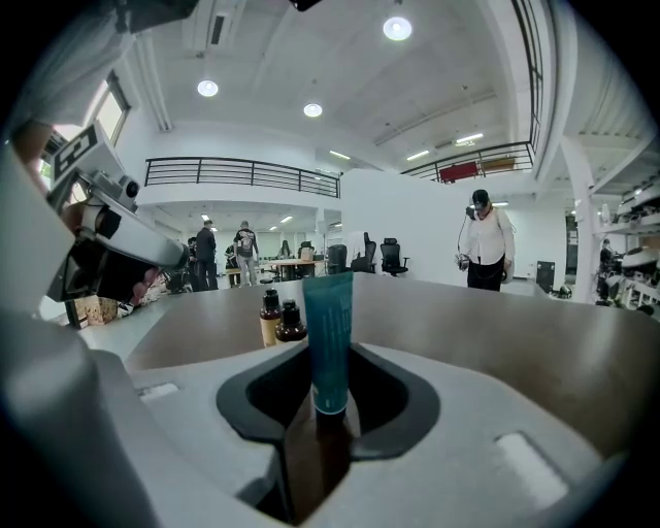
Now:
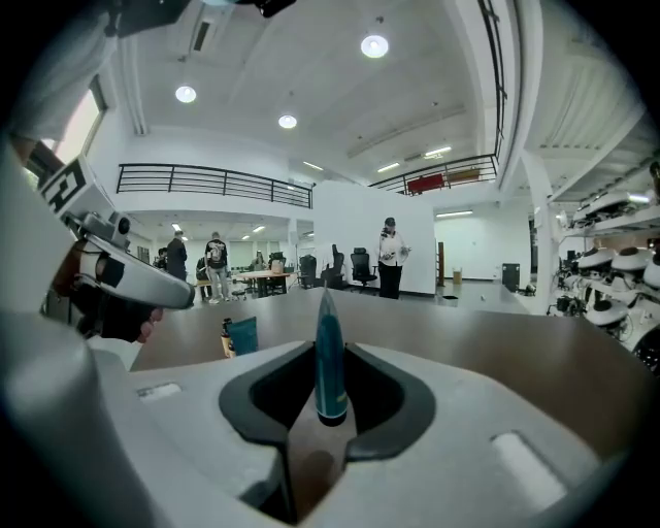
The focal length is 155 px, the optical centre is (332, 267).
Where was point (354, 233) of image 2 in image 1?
[384, 223]
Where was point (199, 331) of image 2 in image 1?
[228, 314]
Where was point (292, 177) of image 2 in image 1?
[319, 167]
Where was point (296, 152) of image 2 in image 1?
[322, 141]
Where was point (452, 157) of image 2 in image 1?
[484, 144]
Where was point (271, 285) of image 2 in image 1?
[299, 274]
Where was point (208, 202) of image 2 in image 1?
[236, 193]
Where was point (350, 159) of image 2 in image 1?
[377, 147]
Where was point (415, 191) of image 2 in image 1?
[447, 179]
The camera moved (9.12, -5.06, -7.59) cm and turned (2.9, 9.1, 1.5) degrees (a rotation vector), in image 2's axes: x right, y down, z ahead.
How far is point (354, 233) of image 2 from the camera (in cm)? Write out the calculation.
In image 1: (384, 223)
Lens distortion: small
Corrected for the turn = (384, 223) rotated by (-2.9, -9.1, -1.5) degrees = (356, 232)
Parallax in x = 356 − 354 = 2 px, too small to triangulate
Depth by eye ≈ 426.5 cm
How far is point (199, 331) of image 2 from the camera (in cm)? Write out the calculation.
In image 1: (228, 314)
Lens distortion: too large to triangulate
Depth by eye ≈ 33.2 cm
